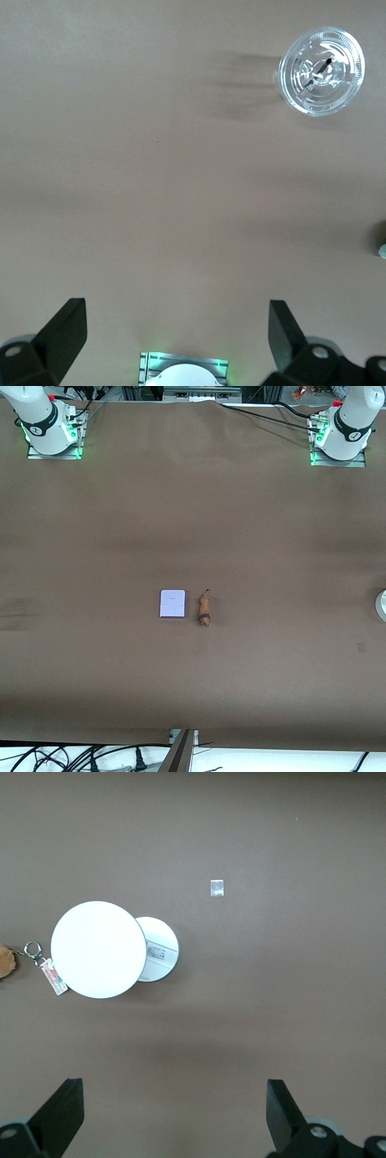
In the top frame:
**Question:** Seen from the camera, which is farther off, the surface at <284, 345> or the surface at <187, 301>?
**Answer:** the surface at <187, 301>

**Question:** Depth ordering question: the surface at <90, 231> in front of the surface at <137, 50> relative to the camera?
**Answer:** no

**Question:** Give the 3D distance separating the surface at <90, 231> and the surface at <179, 161>. Measure in m.
**Answer:** around 0.219 meters

